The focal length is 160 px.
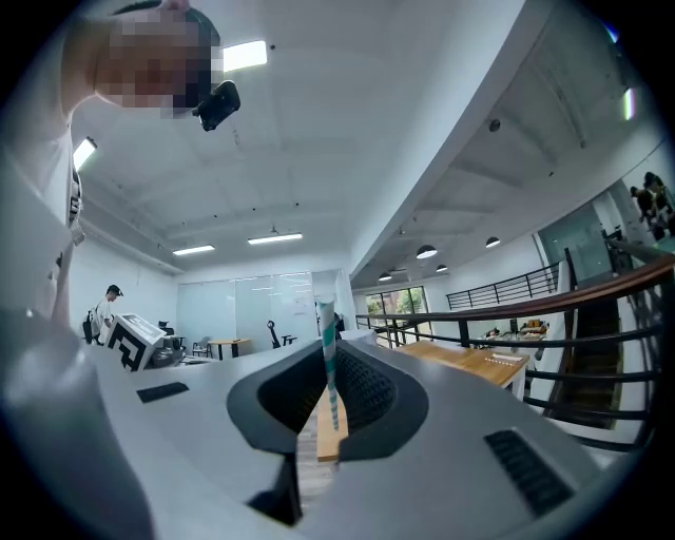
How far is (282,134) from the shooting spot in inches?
79.32

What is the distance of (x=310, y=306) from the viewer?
4215mm

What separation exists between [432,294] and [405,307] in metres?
1.679

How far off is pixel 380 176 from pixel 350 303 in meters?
3.196

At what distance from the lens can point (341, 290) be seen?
15.048ft

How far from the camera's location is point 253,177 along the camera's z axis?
2714mm

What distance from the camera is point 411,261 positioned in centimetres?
684.0

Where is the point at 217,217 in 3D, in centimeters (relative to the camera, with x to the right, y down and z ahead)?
(-313.1, -128.6, 354.6)

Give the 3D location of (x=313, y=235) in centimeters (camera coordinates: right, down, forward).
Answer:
(-69.4, -94.1, 478.7)

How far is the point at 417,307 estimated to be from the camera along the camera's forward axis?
735.4 cm

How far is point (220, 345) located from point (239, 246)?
2.880 metres

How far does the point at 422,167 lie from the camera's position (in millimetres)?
1153

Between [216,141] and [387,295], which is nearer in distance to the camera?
[216,141]

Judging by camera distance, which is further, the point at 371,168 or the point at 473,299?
the point at 473,299

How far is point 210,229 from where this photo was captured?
3.513 meters

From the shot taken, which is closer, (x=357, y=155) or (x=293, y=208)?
(x=357, y=155)

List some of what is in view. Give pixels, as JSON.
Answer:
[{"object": "striped straw", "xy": [329, 349]}]

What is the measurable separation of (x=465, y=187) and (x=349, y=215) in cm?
336.1
